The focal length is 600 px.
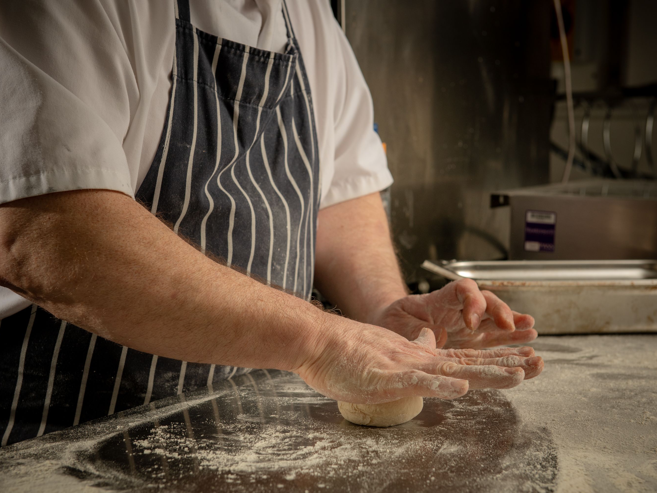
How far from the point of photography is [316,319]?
2.50ft

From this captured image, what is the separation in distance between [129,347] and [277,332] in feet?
0.62

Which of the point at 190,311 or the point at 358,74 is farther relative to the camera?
the point at 358,74

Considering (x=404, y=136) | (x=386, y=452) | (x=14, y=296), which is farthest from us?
(x=404, y=136)

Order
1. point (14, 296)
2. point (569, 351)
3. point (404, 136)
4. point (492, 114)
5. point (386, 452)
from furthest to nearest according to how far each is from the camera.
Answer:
point (492, 114), point (404, 136), point (569, 351), point (14, 296), point (386, 452)

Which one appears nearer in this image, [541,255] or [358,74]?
[358,74]

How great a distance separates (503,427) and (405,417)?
5.0 inches

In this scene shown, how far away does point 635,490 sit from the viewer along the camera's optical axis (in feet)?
2.02

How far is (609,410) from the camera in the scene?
83 cm

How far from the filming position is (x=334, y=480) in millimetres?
627

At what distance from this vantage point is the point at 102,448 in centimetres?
71

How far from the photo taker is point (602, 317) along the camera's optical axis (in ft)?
4.05

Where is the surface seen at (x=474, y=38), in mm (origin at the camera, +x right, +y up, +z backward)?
(454, 647, -1859)

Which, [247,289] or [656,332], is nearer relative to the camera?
[247,289]

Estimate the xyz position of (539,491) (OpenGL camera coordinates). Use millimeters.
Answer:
(214, -249, -606)

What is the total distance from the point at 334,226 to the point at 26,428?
27.1 inches

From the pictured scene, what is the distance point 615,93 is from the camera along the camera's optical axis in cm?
255

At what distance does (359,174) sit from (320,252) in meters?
0.19

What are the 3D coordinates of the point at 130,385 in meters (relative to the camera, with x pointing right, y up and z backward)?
(-0.31, -0.21, -0.93)

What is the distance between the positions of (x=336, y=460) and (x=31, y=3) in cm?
63

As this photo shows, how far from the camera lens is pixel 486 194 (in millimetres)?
2021

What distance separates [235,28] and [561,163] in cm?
235

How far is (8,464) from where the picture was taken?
0.67m
